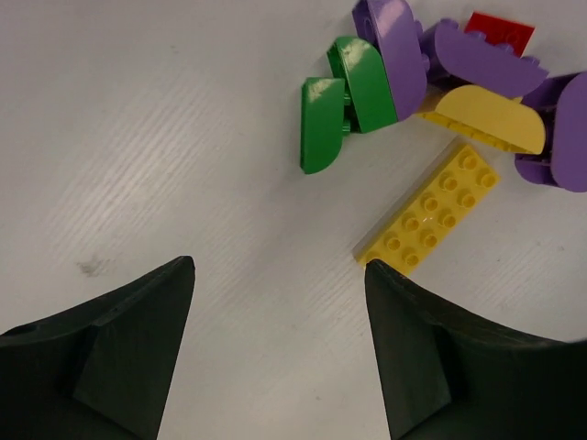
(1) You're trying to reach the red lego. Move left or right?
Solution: Right.
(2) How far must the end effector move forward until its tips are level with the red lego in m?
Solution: 0.116 m.
